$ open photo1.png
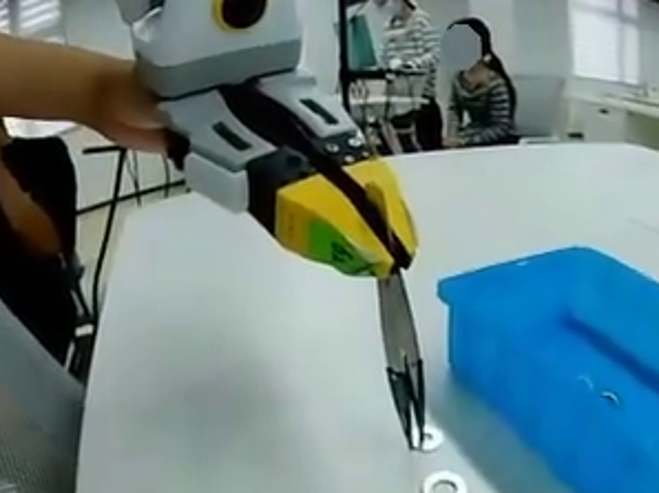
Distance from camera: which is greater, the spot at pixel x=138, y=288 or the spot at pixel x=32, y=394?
The spot at pixel x=138, y=288.

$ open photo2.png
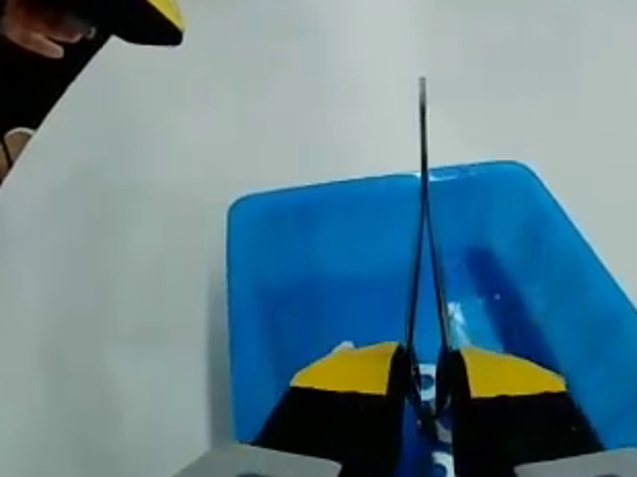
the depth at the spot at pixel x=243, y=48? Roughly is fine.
40 cm.

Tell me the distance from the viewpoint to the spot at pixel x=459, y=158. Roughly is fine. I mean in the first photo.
81 cm.

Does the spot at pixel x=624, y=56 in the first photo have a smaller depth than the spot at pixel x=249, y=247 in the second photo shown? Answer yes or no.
No.

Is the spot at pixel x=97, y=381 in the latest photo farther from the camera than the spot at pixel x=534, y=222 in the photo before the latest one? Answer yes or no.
No.

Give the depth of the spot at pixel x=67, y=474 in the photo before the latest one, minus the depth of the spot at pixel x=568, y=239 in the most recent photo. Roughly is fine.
9 cm.

